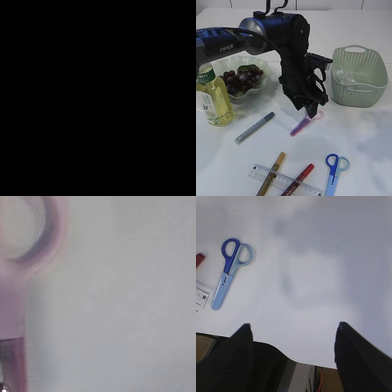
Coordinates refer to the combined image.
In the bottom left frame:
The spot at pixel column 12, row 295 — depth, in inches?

6.3 in

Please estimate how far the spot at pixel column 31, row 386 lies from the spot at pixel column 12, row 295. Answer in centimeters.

3.3 cm

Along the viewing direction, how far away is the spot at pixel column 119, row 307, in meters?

0.174 m

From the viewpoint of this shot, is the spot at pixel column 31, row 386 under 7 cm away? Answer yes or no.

no

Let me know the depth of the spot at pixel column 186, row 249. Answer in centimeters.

17.6 cm

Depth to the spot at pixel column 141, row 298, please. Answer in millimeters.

175 mm

